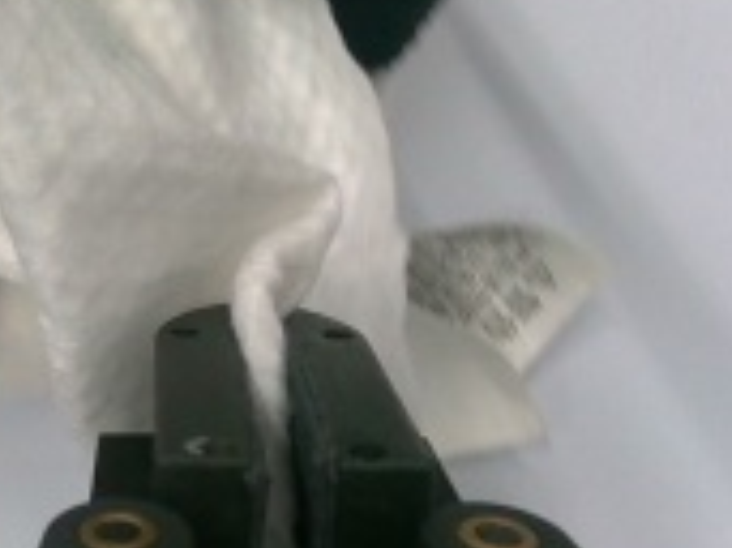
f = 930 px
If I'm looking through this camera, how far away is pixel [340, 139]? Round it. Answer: 13 cm
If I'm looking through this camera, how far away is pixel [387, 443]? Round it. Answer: 8 cm
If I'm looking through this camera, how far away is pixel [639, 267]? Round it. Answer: 22 cm
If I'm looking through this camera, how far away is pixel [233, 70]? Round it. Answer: 12 cm
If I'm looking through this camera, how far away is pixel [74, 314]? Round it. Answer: 11 cm
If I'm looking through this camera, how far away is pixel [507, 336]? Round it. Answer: 21 cm
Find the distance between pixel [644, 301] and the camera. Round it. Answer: 21 cm
